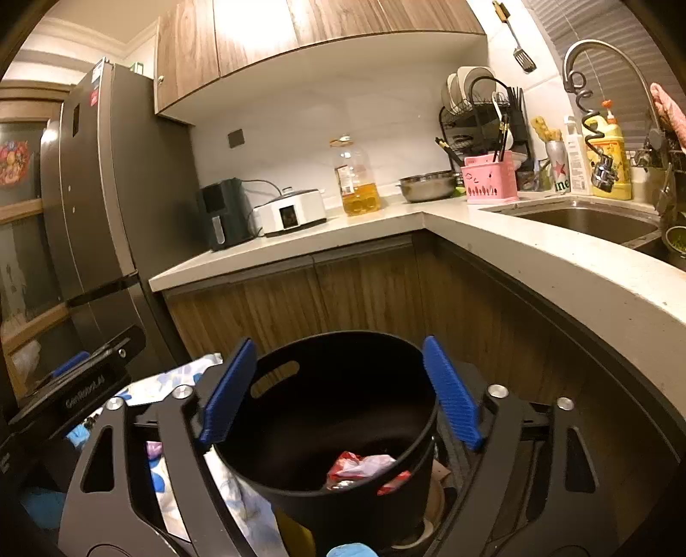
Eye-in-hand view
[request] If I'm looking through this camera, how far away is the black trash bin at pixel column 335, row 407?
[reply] Looks like 334 millimetres.
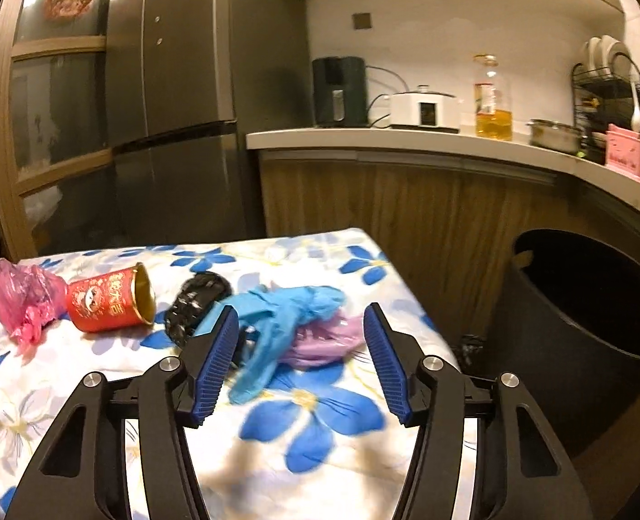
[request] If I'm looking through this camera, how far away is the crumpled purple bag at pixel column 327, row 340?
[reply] Looks like 205 millimetres.
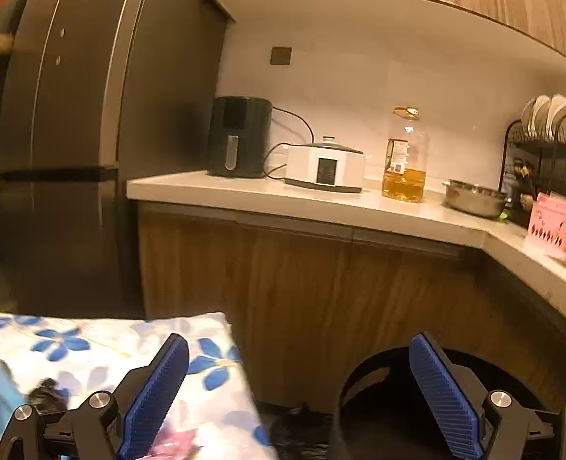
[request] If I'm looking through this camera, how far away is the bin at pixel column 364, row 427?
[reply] Looks like 283 millimetres.
